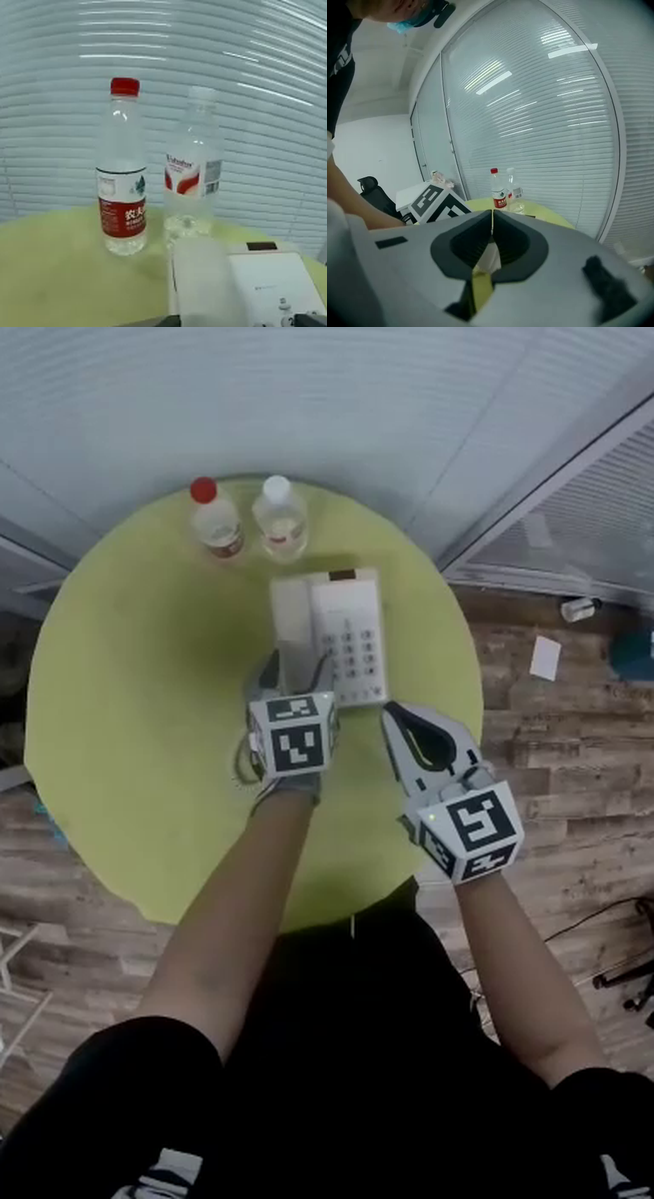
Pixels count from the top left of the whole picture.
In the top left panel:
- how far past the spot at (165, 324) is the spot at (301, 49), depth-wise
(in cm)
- around 27.4 cm
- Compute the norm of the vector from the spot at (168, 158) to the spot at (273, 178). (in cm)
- around 30.2 cm
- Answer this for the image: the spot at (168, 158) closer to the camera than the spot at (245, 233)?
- yep
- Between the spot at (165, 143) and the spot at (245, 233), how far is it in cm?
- around 25.1 cm
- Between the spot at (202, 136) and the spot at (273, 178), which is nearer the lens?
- the spot at (202, 136)
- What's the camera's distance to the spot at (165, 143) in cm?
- around 44.1 cm
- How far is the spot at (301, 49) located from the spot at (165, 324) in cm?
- around 49.6 cm
